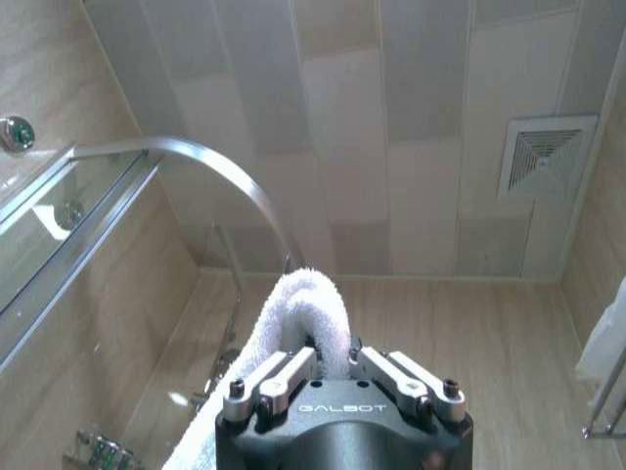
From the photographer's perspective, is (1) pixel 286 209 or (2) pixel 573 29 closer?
(2) pixel 573 29

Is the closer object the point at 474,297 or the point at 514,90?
the point at 514,90

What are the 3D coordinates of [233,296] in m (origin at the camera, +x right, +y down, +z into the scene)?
(-0.480, 0.239, 1.842)

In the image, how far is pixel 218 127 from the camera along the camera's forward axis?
1455 mm

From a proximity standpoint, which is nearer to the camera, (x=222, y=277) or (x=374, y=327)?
(x=374, y=327)

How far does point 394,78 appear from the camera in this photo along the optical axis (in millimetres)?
1182

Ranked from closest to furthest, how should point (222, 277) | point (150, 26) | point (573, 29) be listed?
point (573, 29)
point (150, 26)
point (222, 277)

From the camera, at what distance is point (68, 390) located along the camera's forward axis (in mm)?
1229

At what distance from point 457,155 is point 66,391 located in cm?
169.0

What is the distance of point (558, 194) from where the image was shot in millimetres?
1265

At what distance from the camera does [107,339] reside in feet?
4.539

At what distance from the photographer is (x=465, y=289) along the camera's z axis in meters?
1.567

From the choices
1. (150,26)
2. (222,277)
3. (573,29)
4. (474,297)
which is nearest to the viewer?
(573,29)

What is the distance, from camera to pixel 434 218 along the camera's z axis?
1446mm

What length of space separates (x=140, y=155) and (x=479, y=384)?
146.5 centimetres

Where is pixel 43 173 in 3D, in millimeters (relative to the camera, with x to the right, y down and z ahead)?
(-1004, -186, 1161)

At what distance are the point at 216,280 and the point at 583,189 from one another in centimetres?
182.8

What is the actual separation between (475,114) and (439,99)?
0.142m

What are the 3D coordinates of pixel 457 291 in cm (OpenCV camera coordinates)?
(69.9, 18.5, 156.5)

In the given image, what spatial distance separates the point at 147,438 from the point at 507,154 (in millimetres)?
1779

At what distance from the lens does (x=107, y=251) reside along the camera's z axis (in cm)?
136.1

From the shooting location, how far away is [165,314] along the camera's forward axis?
171.6 cm

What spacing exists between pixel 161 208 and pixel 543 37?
1743 mm
